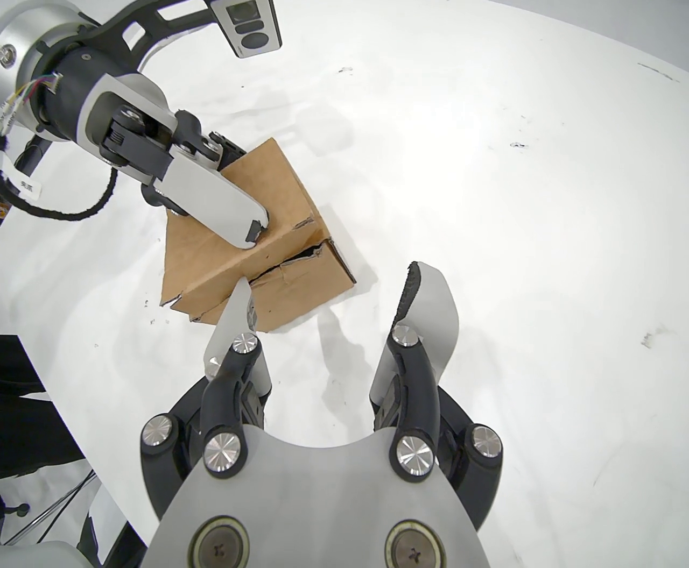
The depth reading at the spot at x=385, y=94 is 22.9 cm.
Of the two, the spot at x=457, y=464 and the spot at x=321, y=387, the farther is the spot at x=321, y=387.
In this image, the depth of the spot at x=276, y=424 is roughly 19.4 cm.
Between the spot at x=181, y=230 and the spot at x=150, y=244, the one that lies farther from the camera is the spot at x=150, y=244.
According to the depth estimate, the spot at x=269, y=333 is 21.1 cm from the camera.
